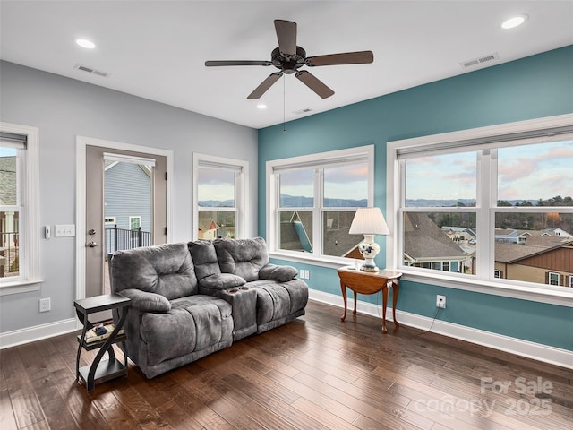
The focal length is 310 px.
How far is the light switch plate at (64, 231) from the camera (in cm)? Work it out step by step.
Edges: (54, 231), (75, 230)
Physical span ≈ 22.5 cm
Span in the image = √((75 − 54)² + (231 − 230)²) = 21 px
Distance = focal length × physical span / span in the image = 310 × 22.5 / 21 = 332.1 cm
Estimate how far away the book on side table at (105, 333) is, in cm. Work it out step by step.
Edges: (85, 341), (123, 329)
Physical span ≈ 31.3 cm
Span in the image = √((123 − 85)² + (341 − 329)²) = 40 px
Distance = focal length × physical span / span in the image = 310 × 31.3 / 40 = 242.6 cm
